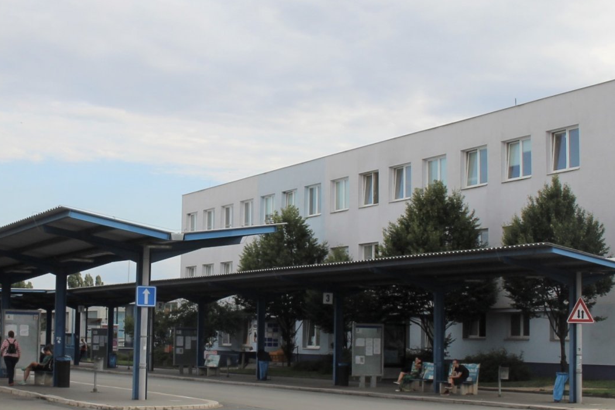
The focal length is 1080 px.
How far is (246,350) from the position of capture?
6021cm

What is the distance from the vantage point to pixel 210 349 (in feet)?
173

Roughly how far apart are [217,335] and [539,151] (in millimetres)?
26823

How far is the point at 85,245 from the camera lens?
2843 centimetres

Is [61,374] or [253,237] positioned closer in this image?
[61,374]

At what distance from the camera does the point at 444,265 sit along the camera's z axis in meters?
31.7

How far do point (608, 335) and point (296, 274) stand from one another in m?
10.9

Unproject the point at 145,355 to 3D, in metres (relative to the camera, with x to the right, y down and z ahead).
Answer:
(-4.02, 3.74, 26.46)

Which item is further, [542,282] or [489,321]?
[489,321]

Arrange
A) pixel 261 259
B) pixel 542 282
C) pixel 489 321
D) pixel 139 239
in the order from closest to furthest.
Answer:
1. pixel 139 239
2. pixel 542 282
3. pixel 489 321
4. pixel 261 259

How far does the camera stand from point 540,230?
126ft

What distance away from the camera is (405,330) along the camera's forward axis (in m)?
50.4

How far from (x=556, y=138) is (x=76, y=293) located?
79.1ft

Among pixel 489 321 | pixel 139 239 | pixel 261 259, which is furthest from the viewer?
pixel 261 259

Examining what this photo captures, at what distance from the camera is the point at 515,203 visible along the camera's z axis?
44.2m

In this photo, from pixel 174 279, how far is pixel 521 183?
14.4 m

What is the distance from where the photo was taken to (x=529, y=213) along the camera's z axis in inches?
1537

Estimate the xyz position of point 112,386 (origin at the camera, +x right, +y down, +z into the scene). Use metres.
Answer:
(-6.20, 5.77, 33.74)

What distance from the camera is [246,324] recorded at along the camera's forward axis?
61.7 m

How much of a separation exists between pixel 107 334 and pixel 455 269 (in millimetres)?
30633

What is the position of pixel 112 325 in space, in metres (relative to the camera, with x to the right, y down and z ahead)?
(-10.10, 6.27, 55.16)

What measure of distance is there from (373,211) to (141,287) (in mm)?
27821

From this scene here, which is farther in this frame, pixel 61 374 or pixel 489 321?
pixel 489 321
